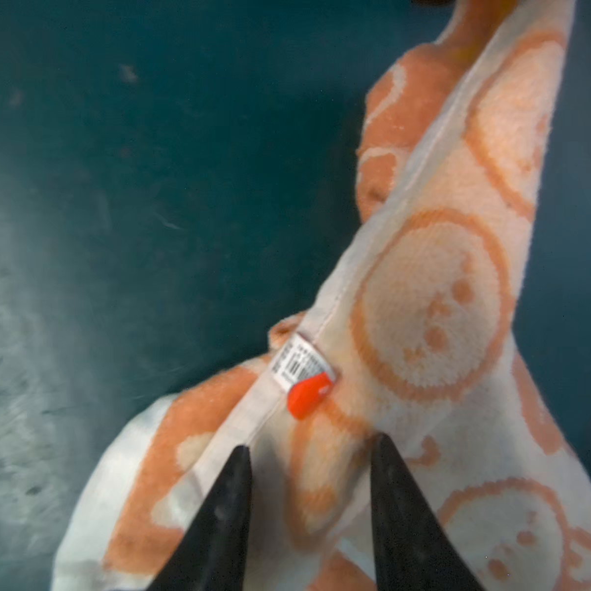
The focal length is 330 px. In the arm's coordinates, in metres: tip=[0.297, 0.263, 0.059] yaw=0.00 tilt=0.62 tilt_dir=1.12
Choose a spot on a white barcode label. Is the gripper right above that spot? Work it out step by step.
White barcode label: pixel (299, 362)
Spot straight below the gripper: (290, 467)
Offset right in the image ≈ 0.003 m
Offset up in the image ≈ 0.028 m
Image right, in the arm's axes = (cos(yaw), sin(yaw)) = (cos(0.00), sin(0.00)) = (1.000, 0.000)
Image up, in the arm's axes = (-sin(yaw), cos(yaw)) = (0.000, 1.000)
Move = offset right · image right + offset up · image up = 0.003 · (1.000, 0.000) + 0.028 · (0.000, 1.000) = (0.003, 0.028) m
New position = tip + move = (0.297, 0.263) + (0.003, 0.028) = (0.300, 0.291) m
Length of the move = √(0.003² + 0.028²) = 0.028 m
Lined up (within 0.02 m)? 0.028 ≥ 0.02, so no
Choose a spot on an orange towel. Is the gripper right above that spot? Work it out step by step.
Orange towel: pixel (408, 321)
Spot straight below the gripper: (290, 467)
Offset right in the image ≈ 0.031 m
Offset up in the image ≈ 0.039 m
Image right, in the arm's axes = (cos(yaw), sin(yaw)) = (cos(0.00), sin(0.00)) = (1.000, 0.000)
Image up, in the arm's axes = (-sin(yaw), cos(yaw)) = (0.000, 1.000)
Move = offset right · image right + offset up · image up = 0.031 · (1.000, 0.000) + 0.039 · (0.000, 1.000) = (0.031, 0.039) m
New position = tip + move = (0.297, 0.263) + (0.031, 0.039) = (0.328, 0.302) m
Length of the move = √(0.031² + 0.039²) = 0.050 m
Lined up (within 0.02 m)? 0.050 ≥ 0.02, so no
